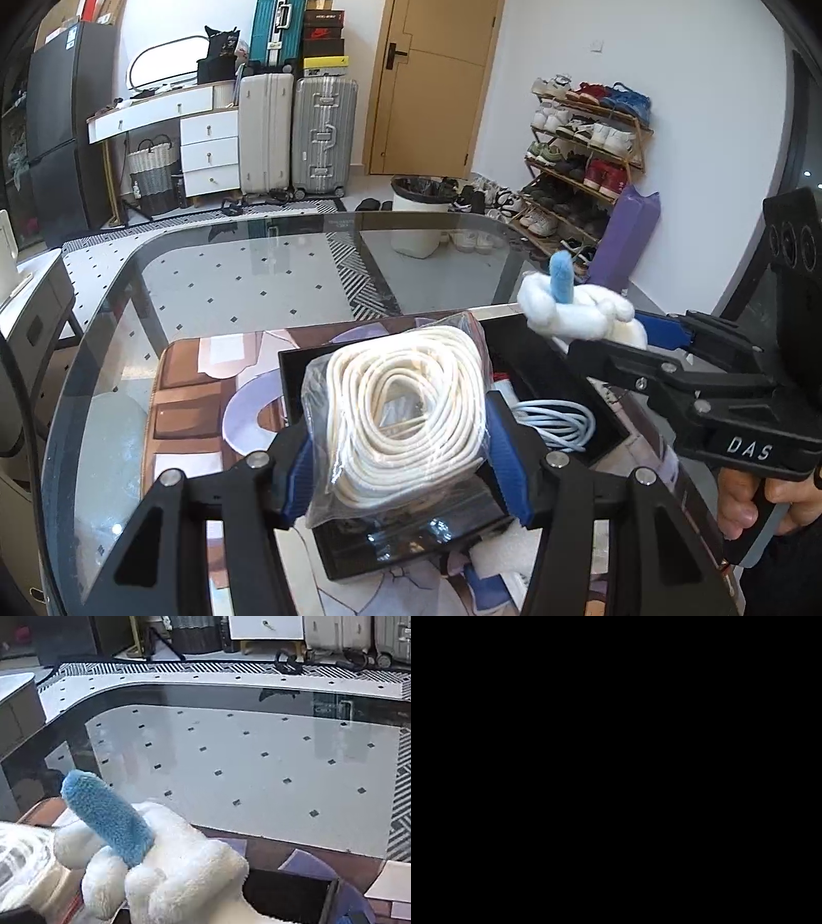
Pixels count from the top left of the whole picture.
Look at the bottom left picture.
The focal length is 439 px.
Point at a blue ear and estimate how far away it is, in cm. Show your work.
Pixel: (108, 816)
Endpoints: (92, 830), (122, 799)
Size in pixels = sqrt((122 - 92)**2 + (830 - 799)**2) = 43 px
Actual size ~ 1.2 cm
Depth = focal length * actual size / size in pixels = 439 * 1.2 / 43 = 12.3 cm
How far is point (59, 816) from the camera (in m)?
0.37
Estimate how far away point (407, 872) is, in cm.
28.3
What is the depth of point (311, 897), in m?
0.20
